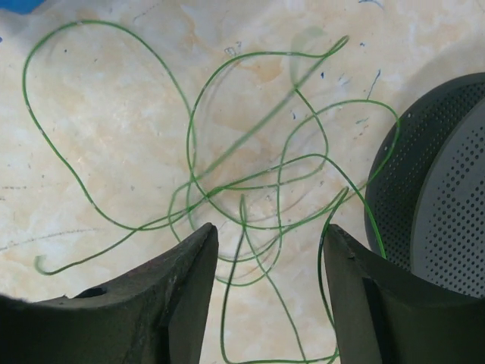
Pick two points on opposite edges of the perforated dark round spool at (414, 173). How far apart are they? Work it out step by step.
True size ≈ 14.2 cm
Edge pixels: (381, 237), (468, 75)
Size in pixels = √((468 − 381)² + (237 − 75)²) = 184 px
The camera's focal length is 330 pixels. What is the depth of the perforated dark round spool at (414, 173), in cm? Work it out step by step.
Distance = focal length × true size / size in pixels = 330 × 14.2 / 184 = 25.5 cm
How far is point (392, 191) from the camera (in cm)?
25.6
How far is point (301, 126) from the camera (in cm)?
23.3
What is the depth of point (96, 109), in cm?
20.4
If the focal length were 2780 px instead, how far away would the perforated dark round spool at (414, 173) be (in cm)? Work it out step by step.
Distance = focal length × true size / size in pixels = 2780 × 14.2 / 184 = 214.5 cm
